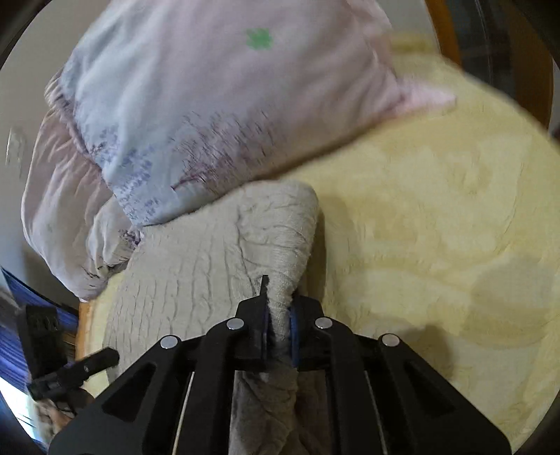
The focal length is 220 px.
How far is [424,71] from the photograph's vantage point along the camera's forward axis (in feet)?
0.619

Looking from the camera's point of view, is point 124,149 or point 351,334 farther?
point 124,149

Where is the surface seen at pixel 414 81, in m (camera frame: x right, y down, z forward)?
(0.171, -0.185, 0.186)

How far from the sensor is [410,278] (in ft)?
0.375

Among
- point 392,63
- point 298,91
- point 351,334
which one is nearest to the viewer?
point 351,334

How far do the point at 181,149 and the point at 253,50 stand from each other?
0.380 feet

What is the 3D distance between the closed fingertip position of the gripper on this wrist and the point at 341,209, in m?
0.079

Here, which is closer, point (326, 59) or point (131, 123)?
point (326, 59)

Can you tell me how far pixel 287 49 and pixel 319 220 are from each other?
0.480 ft

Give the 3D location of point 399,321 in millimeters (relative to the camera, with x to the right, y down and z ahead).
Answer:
(71, 56, 105)

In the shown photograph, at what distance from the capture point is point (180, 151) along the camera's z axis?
18.8cm

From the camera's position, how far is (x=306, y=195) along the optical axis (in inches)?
5.77

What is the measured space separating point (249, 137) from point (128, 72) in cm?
15.7

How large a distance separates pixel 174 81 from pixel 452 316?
0.894 ft

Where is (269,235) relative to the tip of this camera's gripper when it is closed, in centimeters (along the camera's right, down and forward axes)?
(-0.7, -3.2, 0.4)

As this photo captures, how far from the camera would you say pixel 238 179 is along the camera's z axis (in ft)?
0.723

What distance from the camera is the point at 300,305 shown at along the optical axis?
9.3cm

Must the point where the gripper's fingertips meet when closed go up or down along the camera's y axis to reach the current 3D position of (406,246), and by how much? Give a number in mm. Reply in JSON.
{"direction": "up", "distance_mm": 24}

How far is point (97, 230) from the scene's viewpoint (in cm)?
29.2

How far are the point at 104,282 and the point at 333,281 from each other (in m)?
0.538

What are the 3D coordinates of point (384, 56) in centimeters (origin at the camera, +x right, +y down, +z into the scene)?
(13.1, -21.3, 17.9)

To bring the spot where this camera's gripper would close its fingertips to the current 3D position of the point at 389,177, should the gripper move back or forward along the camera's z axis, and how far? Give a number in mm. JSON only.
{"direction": "forward", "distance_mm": 28}

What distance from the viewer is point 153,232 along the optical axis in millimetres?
261

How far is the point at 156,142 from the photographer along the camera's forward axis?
181 millimetres

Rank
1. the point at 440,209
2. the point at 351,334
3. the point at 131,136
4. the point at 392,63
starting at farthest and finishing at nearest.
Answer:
the point at 392,63 → the point at 131,136 → the point at 440,209 → the point at 351,334

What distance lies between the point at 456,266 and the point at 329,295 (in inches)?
3.48

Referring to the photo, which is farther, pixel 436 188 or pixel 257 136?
pixel 257 136
